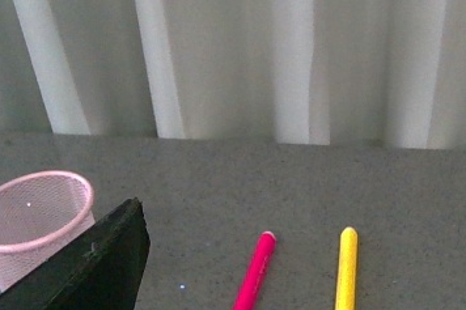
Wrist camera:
Would the gripper have to move left or right to meet the pink pen seen at column 244, row 306?
Answer:
left
Still short of the pink pen seen at column 244, row 306 after the jaws advance 30 cm straight ahead? (yes/no)
Answer:
no
Which vertical way does the arm shift, in its camera's picture, to aim straight at the pink pen seen at column 244, row 306?
Answer:
down
